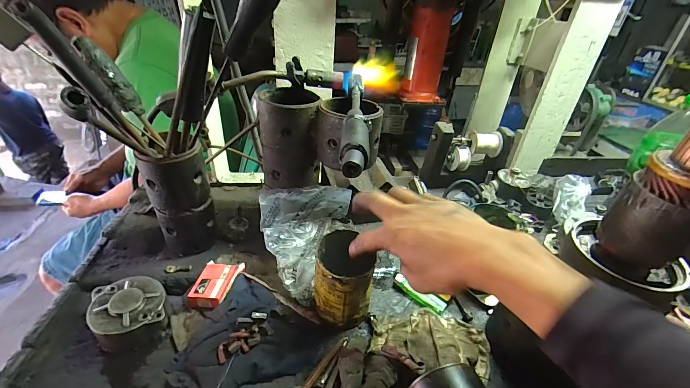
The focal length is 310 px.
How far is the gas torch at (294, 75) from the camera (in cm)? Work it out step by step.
Opposite edges: (222, 83), (347, 82)
Actual span across the view ≈ 18.7 cm
Span in the image = √((347 - 222)² + (83 - 82)²) = 125 px
Depth = focal length × actual span / span in the image = 310 × 18.7 / 125 = 46.4 cm
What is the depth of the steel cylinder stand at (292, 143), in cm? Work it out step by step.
Opposite edges: (288, 87), (288, 188)
Actual span across the view ≈ 15.6 cm
Span in the image = 188 - 87 = 101 px
Depth = focal length × actual span / span in the image = 310 × 15.6 / 101 = 47.9 cm
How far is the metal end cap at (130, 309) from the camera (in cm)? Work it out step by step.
Opposite edges: (85, 318), (165, 292)
Actual span across the view ≈ 10.0 cm
Span in the image = √((165 - 85)² + (318 - 292)²) = 84 px
Depth = focal length × actual span / span in the image = 310 × 10.0 / 84 = 36.9 cm
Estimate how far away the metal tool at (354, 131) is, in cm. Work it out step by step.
Opposite edges: (354, 73), (354, 178)
Actual span across the view ≈ 13.0 cm
Span in the image = 178 - 73 = 105 px
Depth = focal length × actual span / span in the image = 310 × 13.0 / 105 = 38.4 cm
